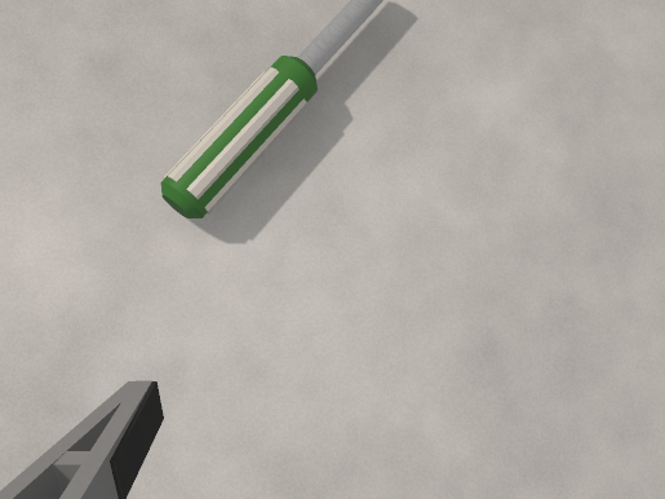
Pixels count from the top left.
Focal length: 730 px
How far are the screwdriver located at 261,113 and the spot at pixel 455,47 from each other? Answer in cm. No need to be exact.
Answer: 9 cm.
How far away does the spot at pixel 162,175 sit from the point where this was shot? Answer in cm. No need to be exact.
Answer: 26 cm.
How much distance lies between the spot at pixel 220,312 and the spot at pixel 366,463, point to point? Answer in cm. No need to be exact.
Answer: 7 cm.
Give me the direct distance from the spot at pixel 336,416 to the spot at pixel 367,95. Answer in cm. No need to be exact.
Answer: 12 cm.
